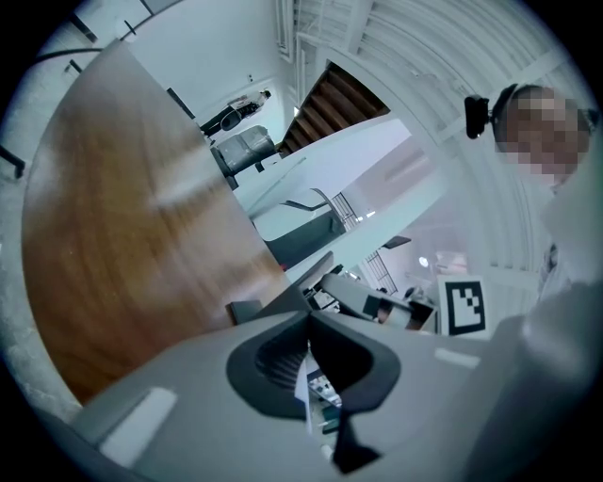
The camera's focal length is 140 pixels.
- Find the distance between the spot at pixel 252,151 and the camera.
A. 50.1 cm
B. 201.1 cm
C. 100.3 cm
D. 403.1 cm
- B
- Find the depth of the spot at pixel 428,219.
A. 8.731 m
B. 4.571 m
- B
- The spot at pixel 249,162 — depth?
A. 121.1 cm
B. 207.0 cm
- B
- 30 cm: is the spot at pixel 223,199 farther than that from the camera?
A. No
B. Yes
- B
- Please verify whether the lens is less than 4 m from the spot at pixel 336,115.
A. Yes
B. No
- A
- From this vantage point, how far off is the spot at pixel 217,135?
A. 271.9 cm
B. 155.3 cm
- A
